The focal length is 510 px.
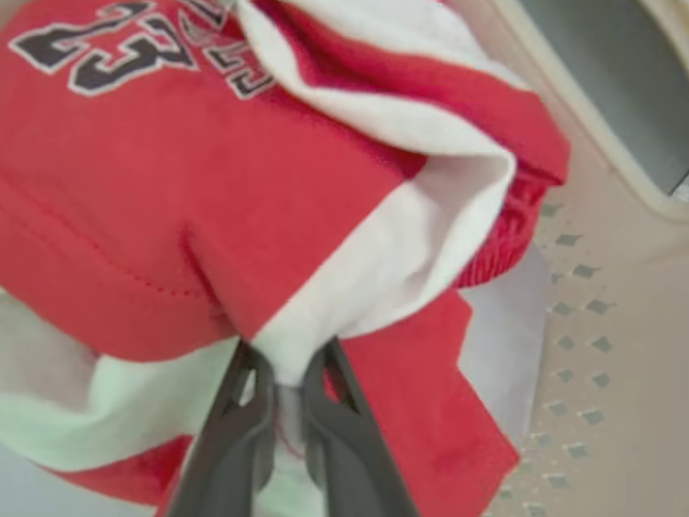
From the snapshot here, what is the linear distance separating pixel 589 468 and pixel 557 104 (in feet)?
0.355

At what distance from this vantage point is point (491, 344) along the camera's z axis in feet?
0.654

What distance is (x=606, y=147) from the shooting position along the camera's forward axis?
15.2 centimetres

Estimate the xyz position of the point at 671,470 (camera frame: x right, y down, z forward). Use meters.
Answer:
(0.087, 0.057, 0.140)

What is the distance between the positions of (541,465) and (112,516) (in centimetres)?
14.9

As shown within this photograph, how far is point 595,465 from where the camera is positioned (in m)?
0.157

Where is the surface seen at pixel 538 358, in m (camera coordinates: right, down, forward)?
(0.072, 0.038, 0.197)

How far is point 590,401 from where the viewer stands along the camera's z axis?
172 mm

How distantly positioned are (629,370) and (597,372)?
1.1 centimetres

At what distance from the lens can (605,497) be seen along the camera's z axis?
0.147 meters

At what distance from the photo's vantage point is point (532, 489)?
6.54 inches

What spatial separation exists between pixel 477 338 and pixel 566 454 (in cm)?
5.0

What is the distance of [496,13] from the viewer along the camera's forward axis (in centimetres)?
14.8

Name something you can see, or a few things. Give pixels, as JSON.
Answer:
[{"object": "red shorts", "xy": [112, 184]}]

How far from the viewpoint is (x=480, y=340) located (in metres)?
0.199
